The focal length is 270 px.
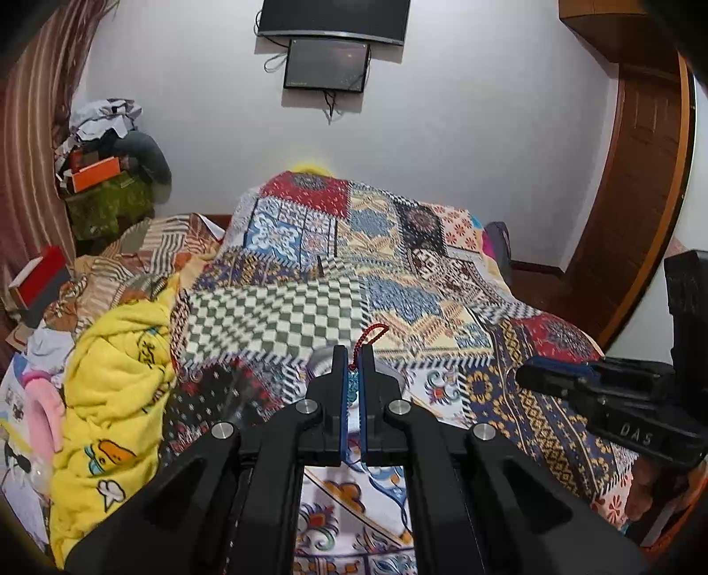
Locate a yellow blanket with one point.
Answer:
(118, 380)

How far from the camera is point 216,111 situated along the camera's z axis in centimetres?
110.5

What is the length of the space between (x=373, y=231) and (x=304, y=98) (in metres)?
0.98

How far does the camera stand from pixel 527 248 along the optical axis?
5.821 feet

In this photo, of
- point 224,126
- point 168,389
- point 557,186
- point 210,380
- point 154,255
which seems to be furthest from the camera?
point 557,186

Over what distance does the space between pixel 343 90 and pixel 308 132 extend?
0.978 feet

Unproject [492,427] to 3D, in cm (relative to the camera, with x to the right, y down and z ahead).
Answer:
(4.0, 4.2, 6.4)

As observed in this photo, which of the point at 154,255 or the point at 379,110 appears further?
the point at 379,110

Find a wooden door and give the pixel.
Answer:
[637,185]

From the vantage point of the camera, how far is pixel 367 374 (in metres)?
0.10

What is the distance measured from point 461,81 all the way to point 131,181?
1880mm

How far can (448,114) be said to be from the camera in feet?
3.99

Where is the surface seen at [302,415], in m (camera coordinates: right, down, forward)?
(-0.016, 0.040, 0.075)

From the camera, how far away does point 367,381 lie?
0.306ft

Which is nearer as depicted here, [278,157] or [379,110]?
[379,110]

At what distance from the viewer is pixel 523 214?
5.238 feet

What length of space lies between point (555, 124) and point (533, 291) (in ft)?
3.99

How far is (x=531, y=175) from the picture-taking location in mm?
1427

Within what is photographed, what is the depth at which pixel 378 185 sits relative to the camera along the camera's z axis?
1.47 m

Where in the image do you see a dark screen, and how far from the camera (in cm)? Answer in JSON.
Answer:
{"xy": [327, 64], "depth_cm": 98.0}
